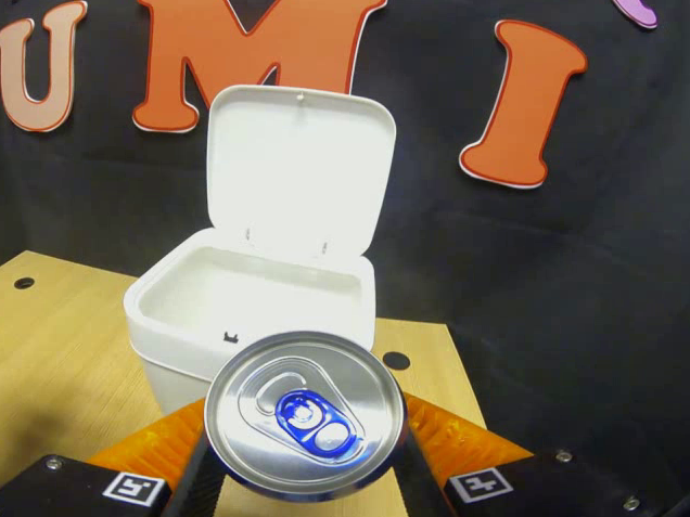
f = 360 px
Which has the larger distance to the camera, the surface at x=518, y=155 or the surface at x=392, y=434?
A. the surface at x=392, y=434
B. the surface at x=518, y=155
B.
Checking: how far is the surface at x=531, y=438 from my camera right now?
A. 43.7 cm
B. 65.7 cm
B.
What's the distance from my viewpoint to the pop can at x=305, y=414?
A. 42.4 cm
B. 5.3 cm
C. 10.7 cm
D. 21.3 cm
C.
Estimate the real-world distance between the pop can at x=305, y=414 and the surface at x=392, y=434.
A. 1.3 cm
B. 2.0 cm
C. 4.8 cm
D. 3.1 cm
D.
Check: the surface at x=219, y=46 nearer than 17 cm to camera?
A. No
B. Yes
A.
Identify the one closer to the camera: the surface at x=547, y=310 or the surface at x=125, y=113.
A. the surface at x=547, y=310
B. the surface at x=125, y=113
B.
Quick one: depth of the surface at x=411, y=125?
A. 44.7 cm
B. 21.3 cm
A.
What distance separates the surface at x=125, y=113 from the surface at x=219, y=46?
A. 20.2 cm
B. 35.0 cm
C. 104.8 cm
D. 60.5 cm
A.
